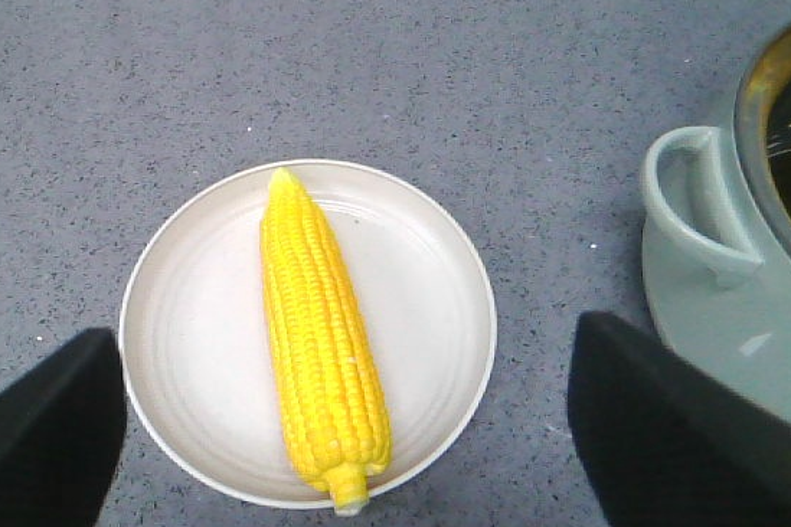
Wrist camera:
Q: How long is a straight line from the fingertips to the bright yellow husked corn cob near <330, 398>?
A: Distance is 214 millimetres.
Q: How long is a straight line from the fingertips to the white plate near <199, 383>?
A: Distance is 277 millimetres.
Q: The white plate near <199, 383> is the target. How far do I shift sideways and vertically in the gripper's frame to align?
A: Move the gripper 73 millimetres left and 161 millimetres down.
